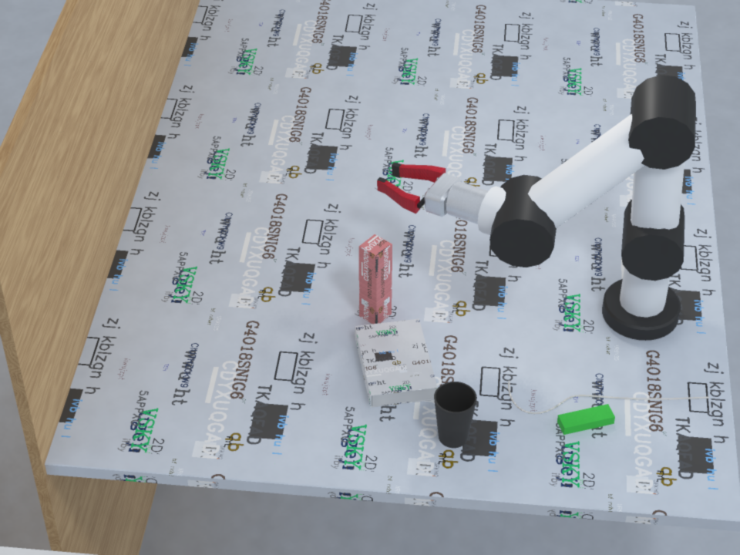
The vector from the cup located at <454, 412> to the box located at <375, 279> has a length of 33 centimeters.
In this image, the depth of the spot at pixel <630, 153> is roughly 254 centimeters.
The distance from the camera to the book located at <395, 363> is 273 centimeters.
The range from the camera to the box located at <375, 279> is 276 centimeters.
The cup located at <454, 412> appears at a camera distance of 255 centimeters.
Weighing the spot at pixel <329, 229> against the spot at pixel <682, 138> for camera distance, the nearer is the spot at pixel <682, 138>.
Of the spot at pixel <644, 305> and the spot at pixel <608, 123>, the camera is farther from the spot at pixel <608, 123>.
